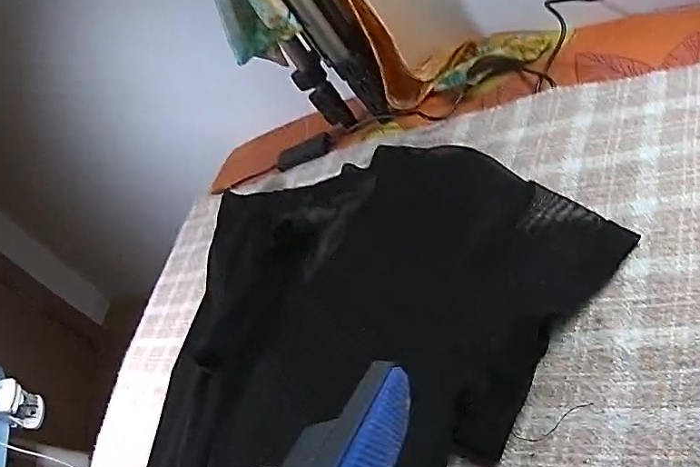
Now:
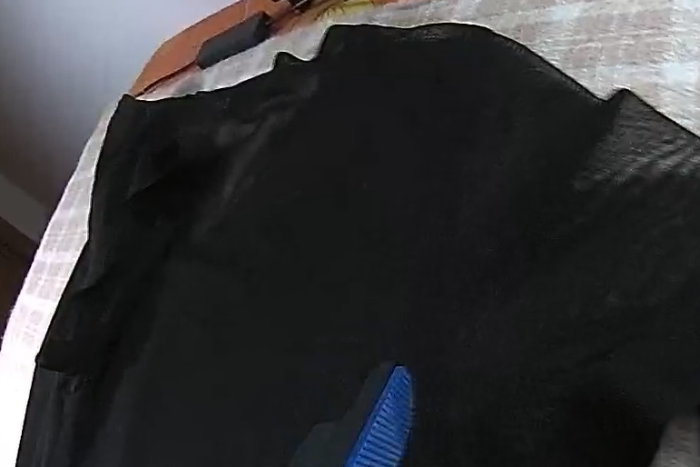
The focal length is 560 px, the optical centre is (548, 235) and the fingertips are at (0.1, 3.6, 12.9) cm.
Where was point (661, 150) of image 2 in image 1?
[555, 208]
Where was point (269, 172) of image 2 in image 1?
[347, 240]
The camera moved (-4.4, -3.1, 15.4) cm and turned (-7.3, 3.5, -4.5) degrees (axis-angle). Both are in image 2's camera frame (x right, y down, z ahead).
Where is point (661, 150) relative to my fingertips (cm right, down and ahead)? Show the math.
Match in image 1: (555, 208)
Lens distortion: small
Without the rotation = (555, 208) rotated by (7.3, -3.5, 4.5) degrees = (526, 135)
Parallax in x = 526 − 661 = -135 px
Pixels from centre = 526 − 548 = -22 px
Depth = (focal length × move right − pixels from centre × move ahead) ÷ parallax = (560 × (-4.4) − (-22) × 15.4) ÷ (-135) = (-2464 − (-338.8)) ÷ (-135) = -2125.2 ÷ (-135) = 15.7 cm
Right of the camera = (x − centre x) × depth ÷ focal length = (661 − 548) × 15.7 ÷ 560 = 3.2 cm
Down from the camera = (y − centre y) × depth ÷ focal length = (150 − 235) × 15.7 ÷ 560 = -2.4 cm
From the fingertips = (right, down, depth) − fingertips = (3.2, -2.4, 15.7) − (0.1, 3.6, 12.9) = (3.1, -6.0, 2.8) cm
Between the fingers? no
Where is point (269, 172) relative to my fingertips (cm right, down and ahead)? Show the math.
Match in image 1: (347, 240)
Lens distortion: too large to triangulate
Depth ≈ 21.5 cm
Right of the camera ≈ -11.9 cm
Down from the camera ≈ -2.7 cm
From the fingertips = (right, down, depth) − fingertips = (-11.9, -2.7, 21.5) − (0.1, 3.6, 12.9) = (-12.0, -6.3, 8.6) cm
Between the fingers? no
